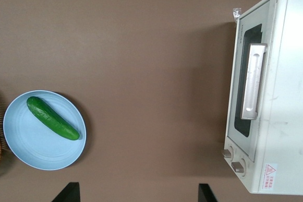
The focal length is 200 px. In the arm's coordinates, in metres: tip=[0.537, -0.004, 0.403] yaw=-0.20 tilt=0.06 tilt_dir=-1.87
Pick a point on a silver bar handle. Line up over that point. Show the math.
Silver bar handle: pixel (253, 81)
Where the gripper would land: (153, 106)
Error right in the picture ~ 0.182 m
Error up in the picture ~ 0.069 m
Picture right, in the arm's axes = (cos(yaw), sin(yaw)) = (cos(-0.20), sin(-0.20)) = (0.980, -0.199)
Picture up, in the arm's axes = (-sin(yaw), cos(yaw)) = (0.199, 0.980)
Move = error right * picture right + error up * picture up = 0.182 * (0.980, -0.199) + 0.069 * (0.199, 0.980) = (0.192, 0.031) m
Goal = tip + move = (0.537, -0.004) + (0.192, 0.031) = (0.729, 0.027) m
Distance to move = sqrt(0.192**2 + 0.031**2) = 0.194 m
Already lined up (within 0.02 m)? 0.194 >= 0.02, so no
